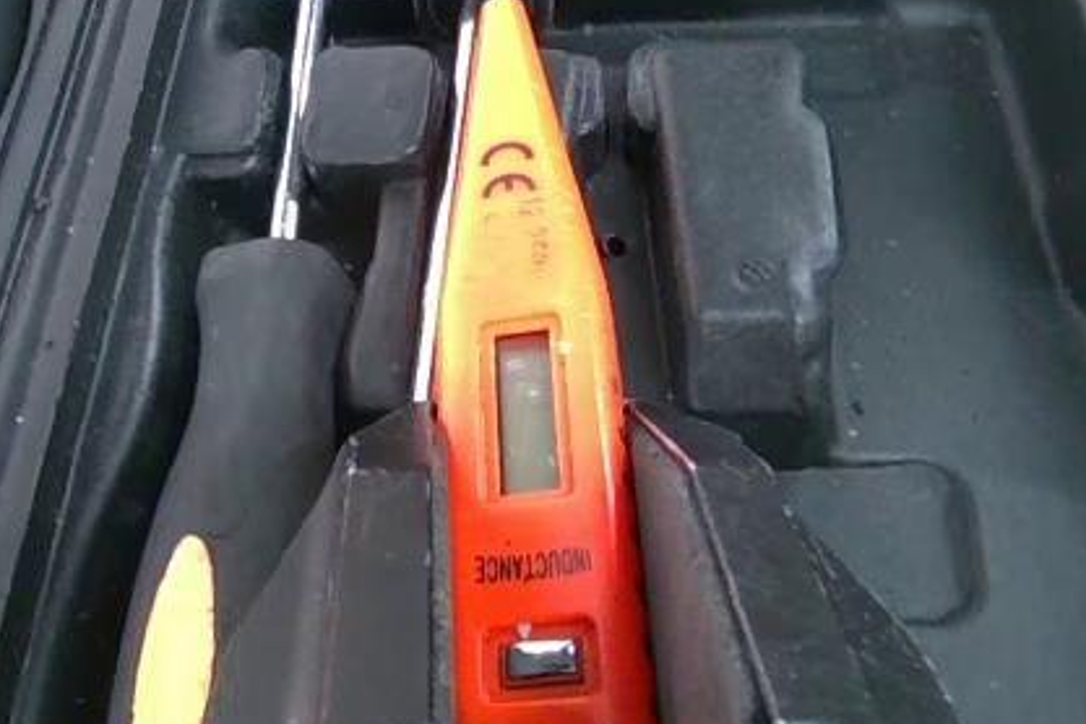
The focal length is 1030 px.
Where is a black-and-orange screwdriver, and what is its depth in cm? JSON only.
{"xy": [201, 644], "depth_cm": 10.1}
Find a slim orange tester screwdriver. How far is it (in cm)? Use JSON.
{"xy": [527, 516], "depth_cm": 8.7}
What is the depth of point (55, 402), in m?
0.111
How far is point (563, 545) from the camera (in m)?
0.085
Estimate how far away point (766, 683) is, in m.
0.061
